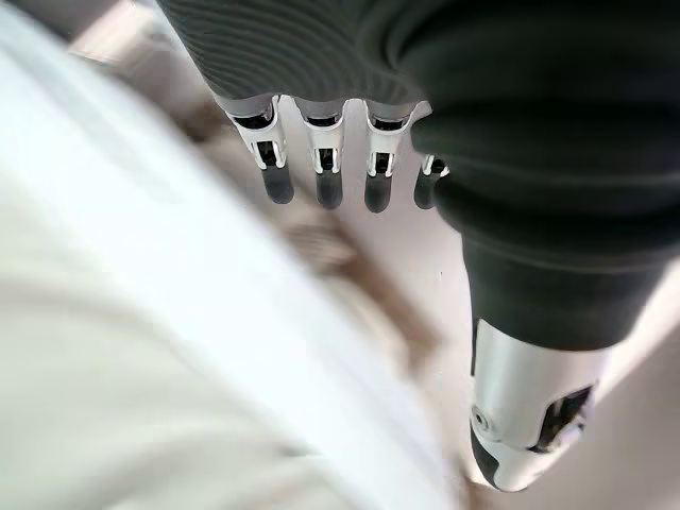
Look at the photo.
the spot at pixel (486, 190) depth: 6 cm
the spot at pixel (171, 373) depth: 32 cm
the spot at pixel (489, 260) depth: 6 cm
